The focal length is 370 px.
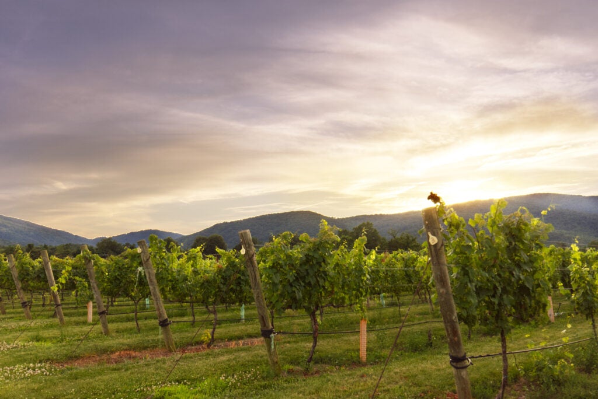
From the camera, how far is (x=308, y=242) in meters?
11.0

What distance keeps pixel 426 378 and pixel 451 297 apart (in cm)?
387

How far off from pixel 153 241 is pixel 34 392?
589cm

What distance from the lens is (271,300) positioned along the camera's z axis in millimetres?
10578

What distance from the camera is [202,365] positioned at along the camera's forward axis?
1006 centimetres

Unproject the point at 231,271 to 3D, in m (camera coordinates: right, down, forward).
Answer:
(-2.88, 3.08, 15.73)

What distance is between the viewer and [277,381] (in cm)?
847

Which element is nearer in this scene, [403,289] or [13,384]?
[13,384]

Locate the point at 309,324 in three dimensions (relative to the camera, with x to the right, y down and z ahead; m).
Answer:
(0.52, 5.95, 17.56)

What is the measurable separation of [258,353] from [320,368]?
2.25 m

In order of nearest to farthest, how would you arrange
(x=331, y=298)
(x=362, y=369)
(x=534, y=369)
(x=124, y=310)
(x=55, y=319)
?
1. (x=534, y=369)
2. (x=362, y=369)
3. (x=331, y=298)
4. (x=55, y=319)
5. (x=124, y=310)

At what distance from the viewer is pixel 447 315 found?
534 cm

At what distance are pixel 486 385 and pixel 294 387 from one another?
4.01 metres

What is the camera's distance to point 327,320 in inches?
712

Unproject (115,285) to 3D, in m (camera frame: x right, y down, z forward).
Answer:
(-9.69, 4.54, 19.42)

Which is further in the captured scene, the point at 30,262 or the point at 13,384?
the point at 30,262

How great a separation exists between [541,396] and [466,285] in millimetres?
2898

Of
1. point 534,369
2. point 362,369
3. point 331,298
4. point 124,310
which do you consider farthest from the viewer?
point 124,310

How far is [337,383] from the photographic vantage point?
816 cm

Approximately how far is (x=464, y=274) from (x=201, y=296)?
13.0 m

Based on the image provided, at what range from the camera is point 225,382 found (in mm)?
8453

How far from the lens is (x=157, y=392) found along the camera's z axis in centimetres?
788
